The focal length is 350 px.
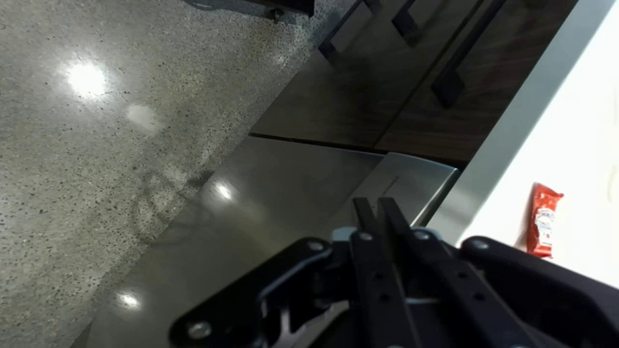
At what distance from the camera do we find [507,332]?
0.242 feet

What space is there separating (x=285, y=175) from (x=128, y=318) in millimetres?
451

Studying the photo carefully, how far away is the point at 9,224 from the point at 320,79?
0.81m

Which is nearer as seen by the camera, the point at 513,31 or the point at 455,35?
the point at 513,31

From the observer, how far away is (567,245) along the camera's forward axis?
13.61 inches

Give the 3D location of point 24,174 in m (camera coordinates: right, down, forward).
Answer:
(-0.681, -0.005, 0.843)

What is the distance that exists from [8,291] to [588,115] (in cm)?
118.0

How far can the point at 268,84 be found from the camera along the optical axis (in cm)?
106.2

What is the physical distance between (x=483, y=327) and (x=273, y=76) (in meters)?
1.05

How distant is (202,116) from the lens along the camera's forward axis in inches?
39.15

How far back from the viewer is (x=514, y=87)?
0.35 metres

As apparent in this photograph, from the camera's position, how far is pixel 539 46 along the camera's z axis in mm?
365

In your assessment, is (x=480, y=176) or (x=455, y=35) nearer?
(x=480, y=176)

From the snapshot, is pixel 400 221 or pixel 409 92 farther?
pixel 409 92

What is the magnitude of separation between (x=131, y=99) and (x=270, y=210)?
59.1 cm

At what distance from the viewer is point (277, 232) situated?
493 millimetres

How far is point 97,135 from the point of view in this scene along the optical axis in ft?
2.93

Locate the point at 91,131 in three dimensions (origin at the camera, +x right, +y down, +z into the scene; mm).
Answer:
(-550, -113, 886)

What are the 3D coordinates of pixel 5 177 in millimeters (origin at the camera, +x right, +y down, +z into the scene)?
(-715, 2, 828)

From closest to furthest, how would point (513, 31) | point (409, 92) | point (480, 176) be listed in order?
point (480, 176), point (513, 31), point (409, 92)

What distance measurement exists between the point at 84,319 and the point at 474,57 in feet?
3.58

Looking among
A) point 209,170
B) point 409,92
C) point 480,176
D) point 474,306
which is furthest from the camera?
point 209,170

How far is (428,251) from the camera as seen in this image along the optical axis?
0.12 m
